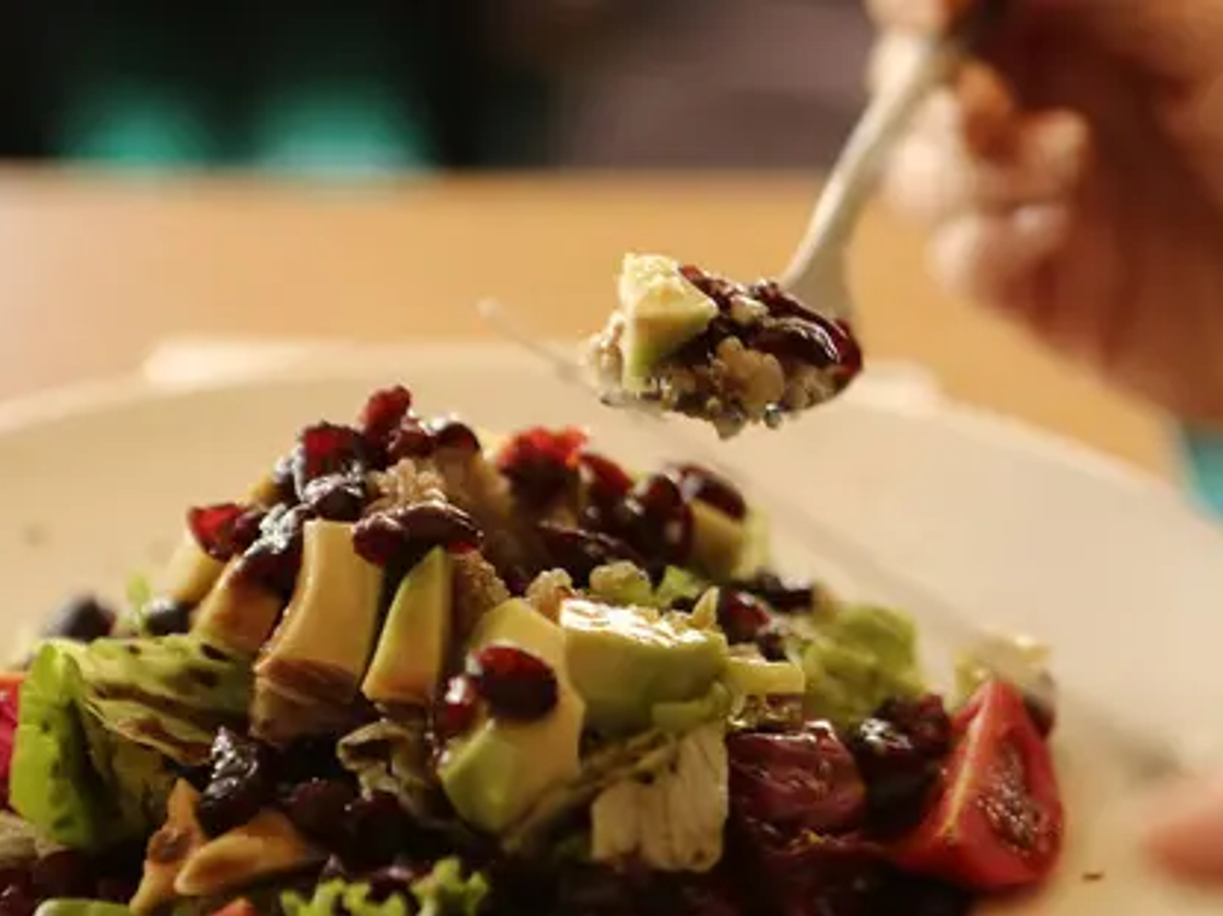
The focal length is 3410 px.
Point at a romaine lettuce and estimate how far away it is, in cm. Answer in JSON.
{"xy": [116, 731], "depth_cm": 50.0}
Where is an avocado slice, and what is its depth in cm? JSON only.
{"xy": [511, 749], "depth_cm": 47.2}
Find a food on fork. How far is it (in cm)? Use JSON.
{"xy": [717, 349], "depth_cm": 50.2}
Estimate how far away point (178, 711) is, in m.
0.506
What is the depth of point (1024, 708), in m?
0.536
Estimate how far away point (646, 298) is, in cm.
49.8
